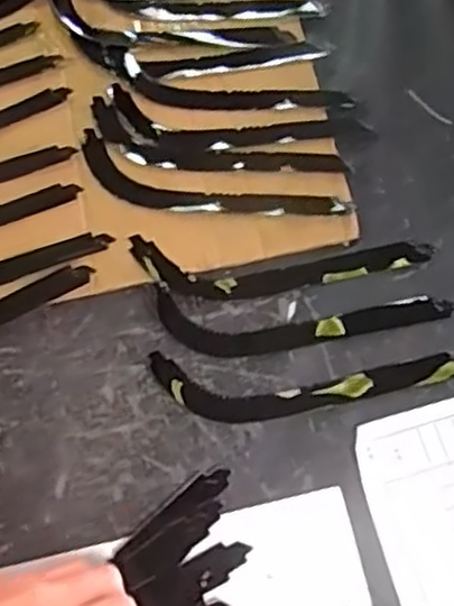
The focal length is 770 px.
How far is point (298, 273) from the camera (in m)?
0.552
